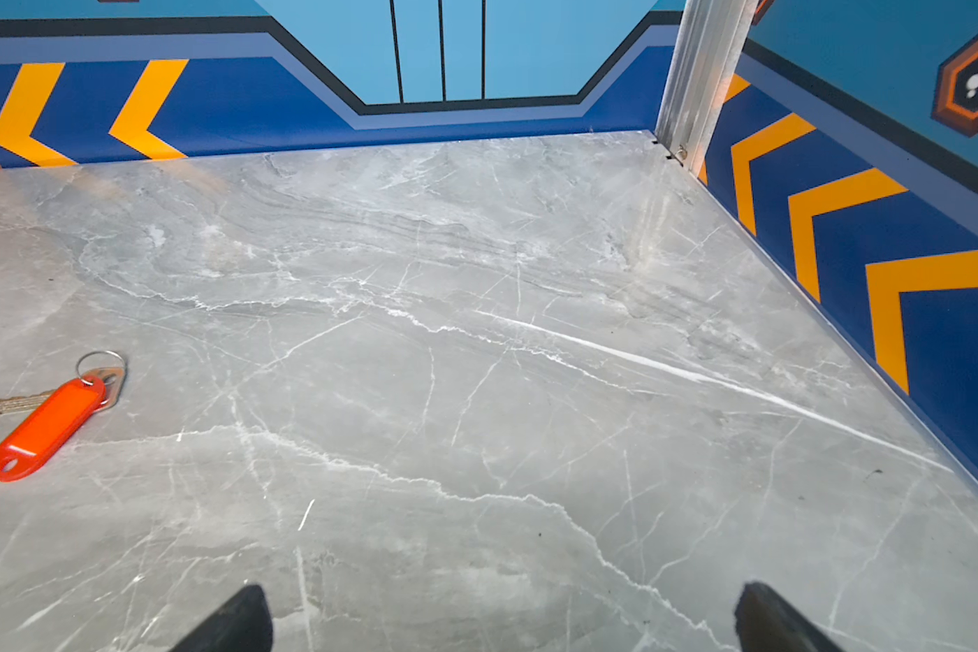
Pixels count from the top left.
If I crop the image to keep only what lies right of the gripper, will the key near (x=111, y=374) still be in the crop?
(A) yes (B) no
(B) no

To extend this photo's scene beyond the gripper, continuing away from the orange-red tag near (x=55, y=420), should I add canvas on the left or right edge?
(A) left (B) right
(B) right

